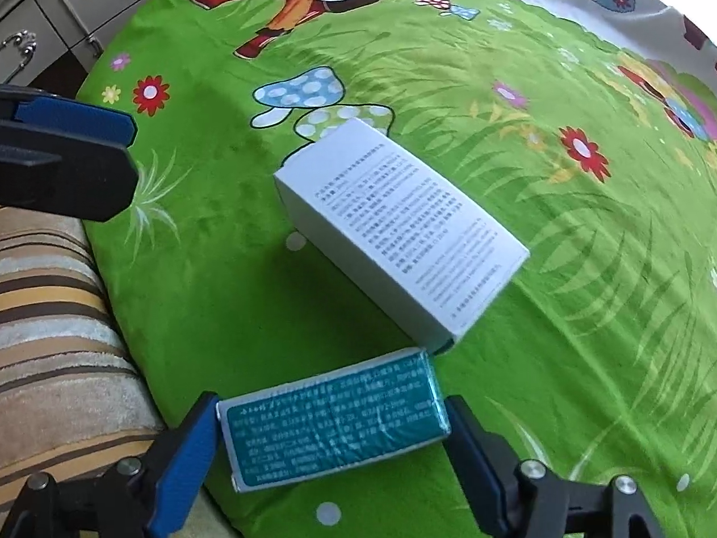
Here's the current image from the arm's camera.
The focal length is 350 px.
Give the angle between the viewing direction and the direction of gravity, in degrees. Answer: 23 degrees
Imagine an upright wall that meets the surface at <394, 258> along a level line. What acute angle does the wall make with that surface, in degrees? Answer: 88 degrees
